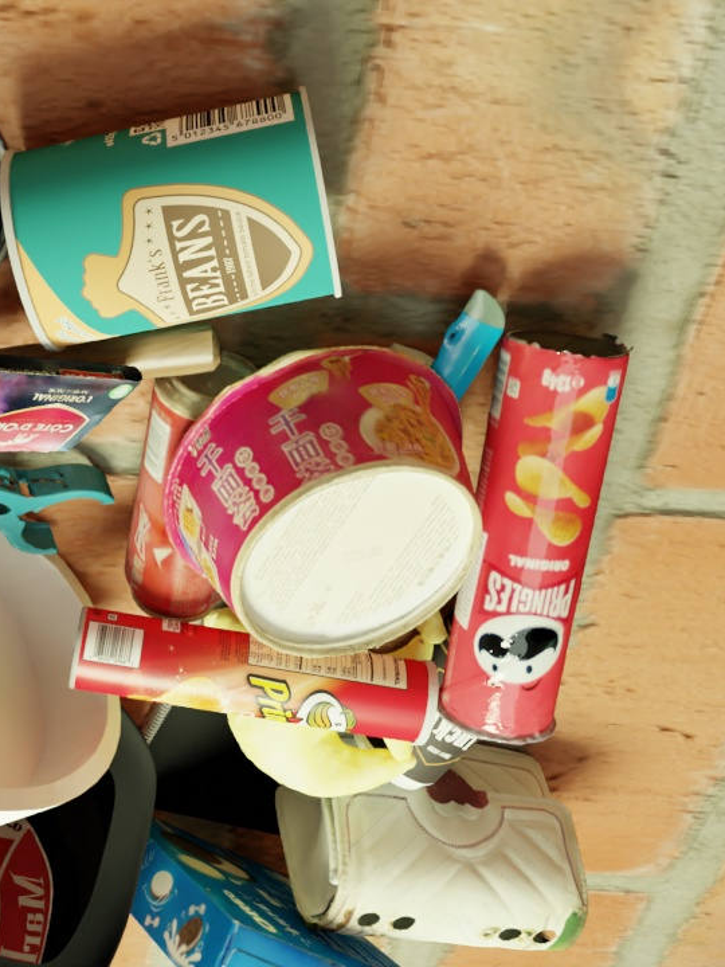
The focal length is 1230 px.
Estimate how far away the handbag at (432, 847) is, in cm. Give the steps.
Edges: (282, 847), (579, 849)
Real size across the view: about 21.2 cm
Size in pixels = sqrt((579 - 282)^2 + (849 - 847)^2) = 297 px
Distance from the camera = focal length * real size / size in pixels = 1230 * 21.2 / 297 = 87.8 cm
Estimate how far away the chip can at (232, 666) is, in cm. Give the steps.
Edges: (77, 647), (437, 705)
Real size across the view: about 21.9 cm
Size in pixels = sqrt((437 - 77)^2 + (705 - 647)^2) = 365 px
Distance from the camera = focal length * real size / size in pixels = 1230 * 21.9 / 365 = 73.8 cm
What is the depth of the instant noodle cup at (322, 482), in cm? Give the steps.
Edges: (162, 508), (479, 508)
Real size across the view: about 17.1 cm
Size in pixels = 479 - 162 = 317 px
Distance from the camera = focal length * real size / size in pixels = 1230 * 17.1 / 317 = 66.4 cm
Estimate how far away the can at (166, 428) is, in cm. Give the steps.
Edges: (223, 352), (181, 619)
Real size across the view: about 15.9 cm
Size in pixels = sqrt((223 - 181)^2 + (619 - 352)^2) = 270 px
Distance from the camera = focal length * real size / size in pixels = 1230 * 15.9 / 270 = 72.4 cm
